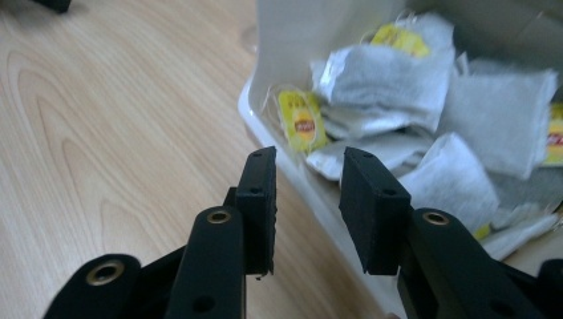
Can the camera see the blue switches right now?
No.
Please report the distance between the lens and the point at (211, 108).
211 millimeters.
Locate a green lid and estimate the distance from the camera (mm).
I can't tell, because I don't see any green lid.
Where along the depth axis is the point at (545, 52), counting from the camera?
144 millimeters.
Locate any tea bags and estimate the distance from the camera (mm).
(391, 85), 133 millimeters
